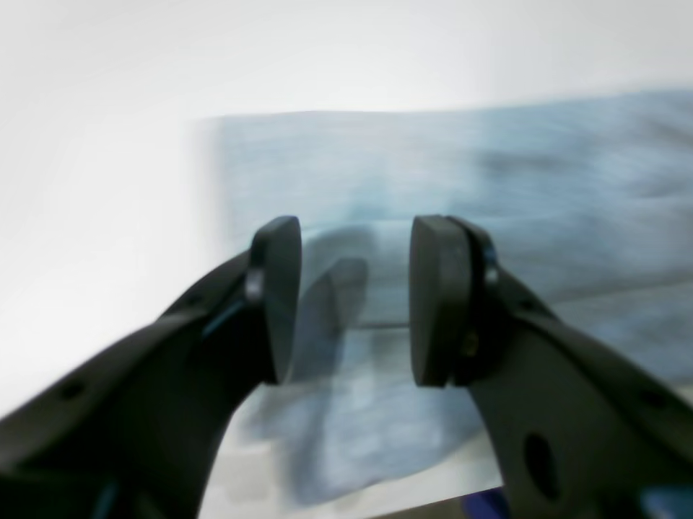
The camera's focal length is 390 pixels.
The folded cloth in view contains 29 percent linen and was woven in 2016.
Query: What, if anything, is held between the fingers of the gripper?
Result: Nothing
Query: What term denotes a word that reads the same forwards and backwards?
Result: A palindrome
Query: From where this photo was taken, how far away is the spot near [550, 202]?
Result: 18.4 cm
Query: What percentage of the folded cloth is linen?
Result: 29 percent
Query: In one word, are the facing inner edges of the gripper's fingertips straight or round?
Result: Straight
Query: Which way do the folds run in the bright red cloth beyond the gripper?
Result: The cloth is pale blue, not red
